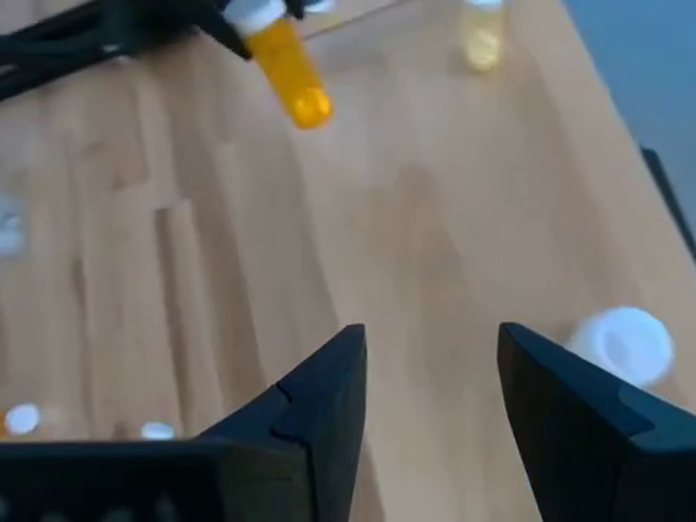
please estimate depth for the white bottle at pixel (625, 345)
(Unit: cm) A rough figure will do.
18 centimeters

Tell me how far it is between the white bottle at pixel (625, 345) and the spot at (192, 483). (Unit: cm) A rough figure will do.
19 centimeters

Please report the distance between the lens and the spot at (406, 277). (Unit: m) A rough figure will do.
0.27 meters

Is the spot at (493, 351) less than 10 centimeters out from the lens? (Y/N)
N

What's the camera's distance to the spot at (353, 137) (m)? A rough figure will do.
0.31 meters

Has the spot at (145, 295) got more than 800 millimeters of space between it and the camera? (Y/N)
N

